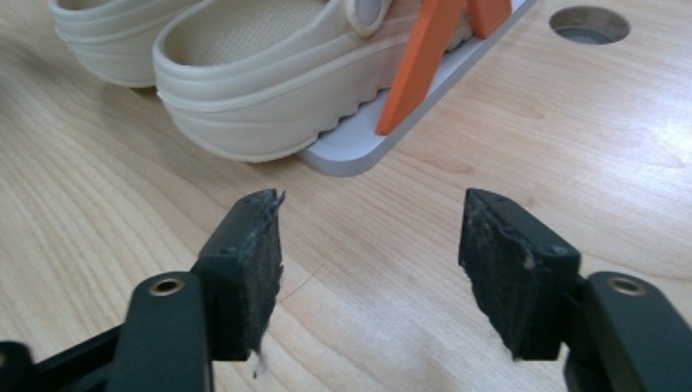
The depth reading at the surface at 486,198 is 9.3cm.
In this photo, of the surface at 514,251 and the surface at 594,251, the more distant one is the surface at 594,251.
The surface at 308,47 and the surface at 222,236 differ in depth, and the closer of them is the surface at 222,236.
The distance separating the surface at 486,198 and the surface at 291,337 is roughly 10.1cm.
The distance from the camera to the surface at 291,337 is 15.3cm.
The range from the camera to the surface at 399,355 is 14.5cm.
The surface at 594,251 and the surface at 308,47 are 15.4cm apart.
